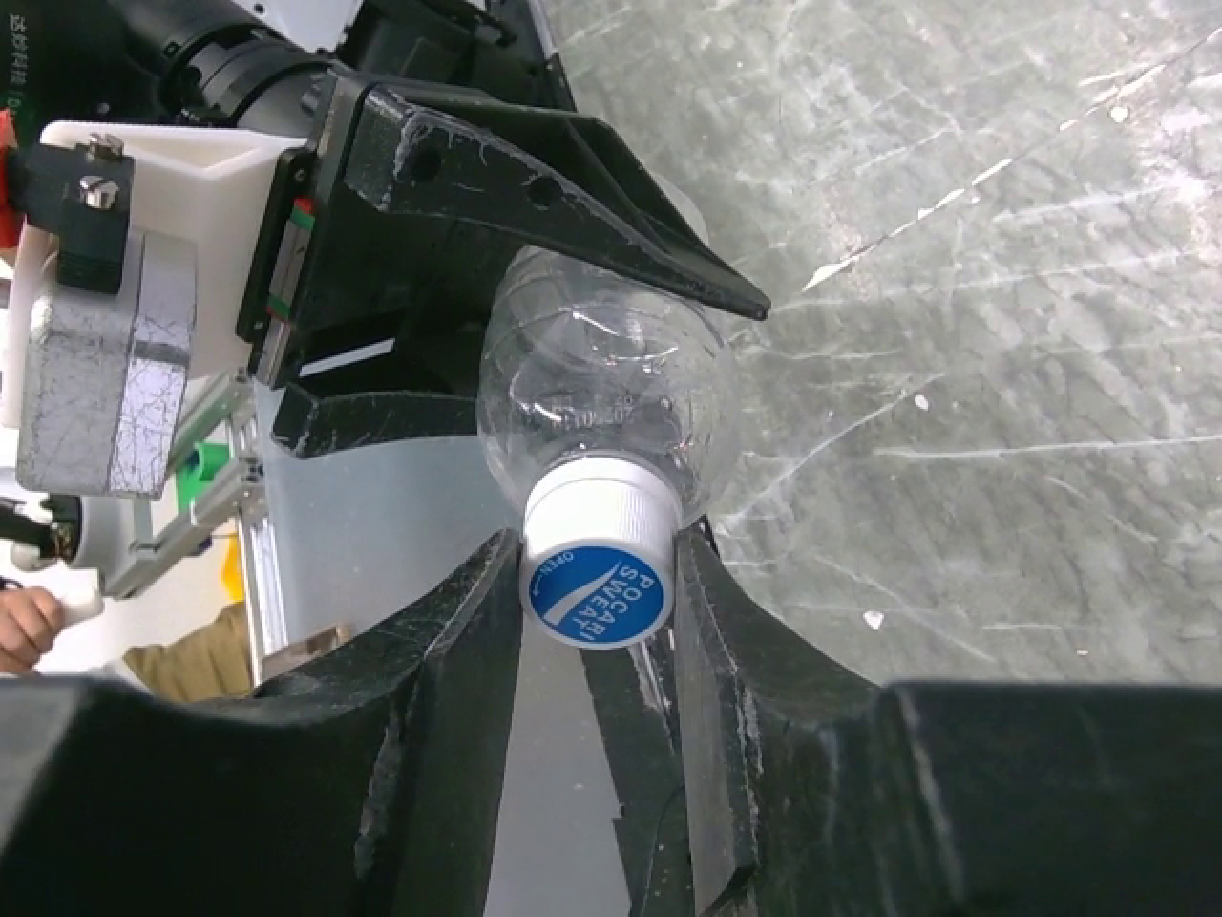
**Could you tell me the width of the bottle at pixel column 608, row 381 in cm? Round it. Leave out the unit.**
6

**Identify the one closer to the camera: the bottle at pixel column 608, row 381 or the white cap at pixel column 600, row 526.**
white cap

